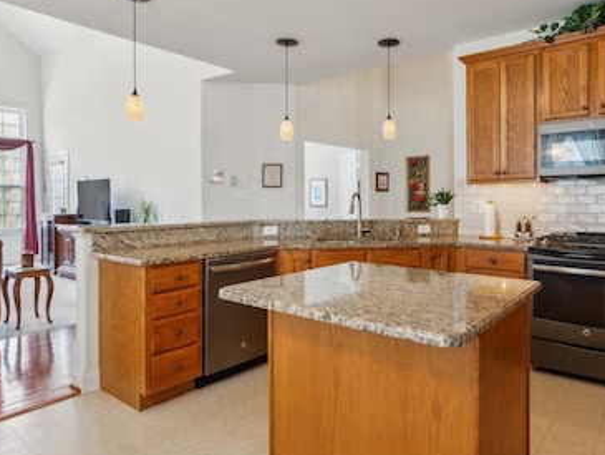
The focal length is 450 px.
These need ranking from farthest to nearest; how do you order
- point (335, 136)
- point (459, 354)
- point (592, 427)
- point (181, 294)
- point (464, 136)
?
point (335, 136)
point (464, 136)
point (181, 294)
point (592, 427)
point (459, 354)

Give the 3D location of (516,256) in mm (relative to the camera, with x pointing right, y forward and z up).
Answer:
(1562, 3118, -210)

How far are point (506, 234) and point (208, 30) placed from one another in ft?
9.95

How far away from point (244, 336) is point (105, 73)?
643 centimetres

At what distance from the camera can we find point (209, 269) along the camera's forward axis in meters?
3.08

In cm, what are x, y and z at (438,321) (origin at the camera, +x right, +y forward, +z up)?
(39, 124, -26)

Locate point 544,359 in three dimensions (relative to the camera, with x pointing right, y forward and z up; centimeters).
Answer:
(171, 300, -92)

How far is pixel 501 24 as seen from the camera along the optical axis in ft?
10.9

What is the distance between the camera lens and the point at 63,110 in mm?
8843

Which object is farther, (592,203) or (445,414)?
(592,203)

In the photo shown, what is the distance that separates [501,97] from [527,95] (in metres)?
0.21

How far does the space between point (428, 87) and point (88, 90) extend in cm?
591

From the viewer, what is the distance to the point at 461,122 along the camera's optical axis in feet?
12.5

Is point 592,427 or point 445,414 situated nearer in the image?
point 445,414

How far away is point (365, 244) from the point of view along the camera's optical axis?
3677 millimetres

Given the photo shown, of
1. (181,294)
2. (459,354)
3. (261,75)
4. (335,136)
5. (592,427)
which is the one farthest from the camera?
(335,136)

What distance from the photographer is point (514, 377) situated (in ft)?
5.30

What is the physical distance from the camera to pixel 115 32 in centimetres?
385

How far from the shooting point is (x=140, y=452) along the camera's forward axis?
2.35 m

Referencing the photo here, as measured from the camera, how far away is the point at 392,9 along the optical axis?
10.3 ft

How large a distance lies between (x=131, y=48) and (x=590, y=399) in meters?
7.40

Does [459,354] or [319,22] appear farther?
[319,22]

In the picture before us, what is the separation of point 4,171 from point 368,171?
688 centimetres
